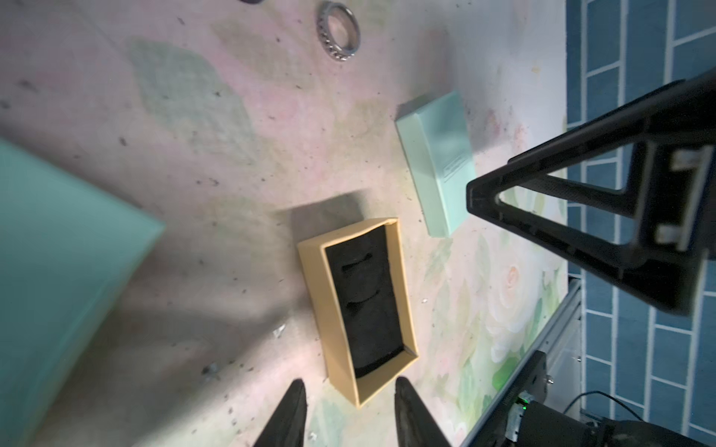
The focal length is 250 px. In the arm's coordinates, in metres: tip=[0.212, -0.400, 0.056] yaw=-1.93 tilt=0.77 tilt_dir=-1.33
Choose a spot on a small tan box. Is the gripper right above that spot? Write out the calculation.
Small tan box: at (351, 385)
Spot straight below the gripper: (302, 343)
Offset right in the image ≈ 0.013 m
Offset up in the image ≈ -0.015 m
Image right, in the arm's axes = (cos(yaw), sin(yaw)) = (cos(-1.93), sin(-1.93)) = (-0.352, -0.936)
Image up, in the arm's axes = (-sin(yaw), cos(yaw)) = (0.936, -0.352)
Move = offset right × image right + offset up × image up = 0.013 × (-0.352, -0.936) + (-0.015) × (0.936, -0.352) = (-0.019, -0.007) m
New position = tip + move = (0.212, -0.400) + (-0.019, -0.007) = (0.193, -0.407) m
Distance to move = √((-0.019)² + (-0.007)²) = 0.02025 m
Lined up (within 0.02 m)? 0.02025 ≥ 0.02, so no
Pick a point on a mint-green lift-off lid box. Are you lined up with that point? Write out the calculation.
Mint-green lift-off lid box: at (431, 129)
Spot straight below the gripper: (302, 343)
Offset right in the image ≈ 0.076 m
Offset up in the image ≈ 0.108 m
Image right, in the arm's axes = (cos(yaw), sin(yaw)) = (cos(-1.93), sin(-1.93)) = (-0.352, -0.936)
Image up, in the arm's axes = (-sin(yaw), cos(yaw)) = (0.936, -0.352)
Move = offset right × image right + offset up × image up = 0.076 × (-0.352, -0.936) + 0.108 × (0.936, -0.352) = (0.074, -0.109) m
New position = tip + move = (0.212, -0.400) + (0.074, -0.109) = (0.286, -0.509) m
Distance to move = √(0.074² + (-0.109)²) = 0.132 m
Lined up (within 0.02 m)? 0.132 ≥ 0.02, so no
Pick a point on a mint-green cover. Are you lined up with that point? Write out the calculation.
Mint-green cover: at (78, 239)
Spot straight below the gripper: (302, 343)
Offset right in the image ≈ -0.071 m
Offset up in the image ≈ 0.052 m
Image right, in the arm's axes = (cos(yaw), sin(yaw)) = (cos(-1.93), sin(-1.93)) = (-0.352, -0.936)
Image up, in the arm's axes = (-sin(yaw), cos(yaw)) = (0.936, -0.352)
Move = offset right × image right + offset up × image up = -0.071 × (-0.352, -0.936) + 0.052 × (0.936, -0.352) = (0.074, 0.048) m
New position = tip + move = (0.212, -0.400) + (0.074, 0.048) = (0.286, -0.352) m
Distance to move = √(0.074² + 0.048²) = 0.088 m
Lined up (within 0.02 m)? 0.088 ≥ 0.02, so no
